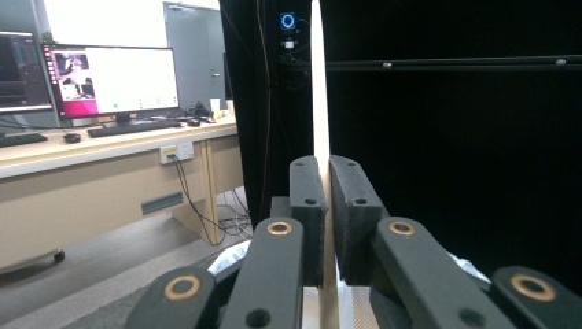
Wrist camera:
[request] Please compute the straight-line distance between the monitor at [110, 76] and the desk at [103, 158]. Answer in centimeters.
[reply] 53.4 cm
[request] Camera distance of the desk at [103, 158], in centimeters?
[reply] 128.2 cm
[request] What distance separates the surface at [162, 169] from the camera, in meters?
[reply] 1.501 m
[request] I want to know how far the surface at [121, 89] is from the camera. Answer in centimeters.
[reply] 160.5 cm
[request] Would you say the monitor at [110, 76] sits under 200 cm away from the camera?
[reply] Yes
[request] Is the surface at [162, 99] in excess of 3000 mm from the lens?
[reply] No
